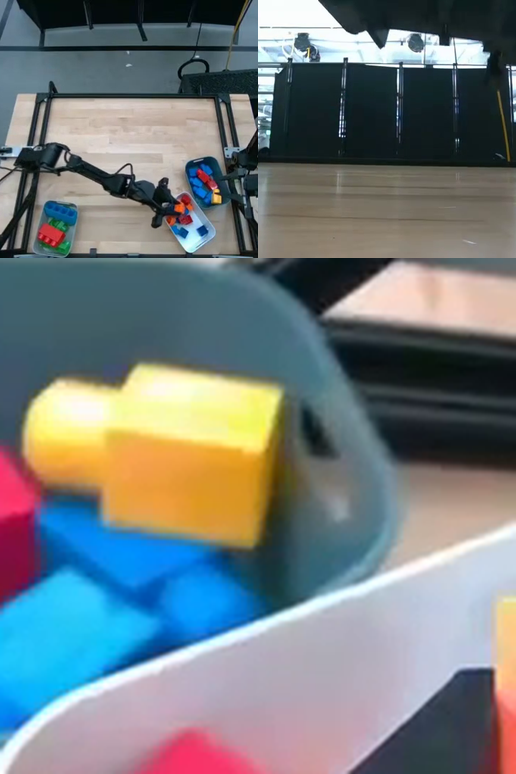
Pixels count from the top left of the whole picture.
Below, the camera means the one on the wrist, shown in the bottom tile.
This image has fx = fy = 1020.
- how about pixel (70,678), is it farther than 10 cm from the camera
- yep
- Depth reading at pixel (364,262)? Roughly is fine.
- ~32 cm
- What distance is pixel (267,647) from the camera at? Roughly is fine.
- ~19 cm
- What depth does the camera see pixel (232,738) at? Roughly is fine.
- ~19 cm
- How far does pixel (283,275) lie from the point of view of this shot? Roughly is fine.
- ~33 cm
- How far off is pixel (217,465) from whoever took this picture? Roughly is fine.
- ~26 cm
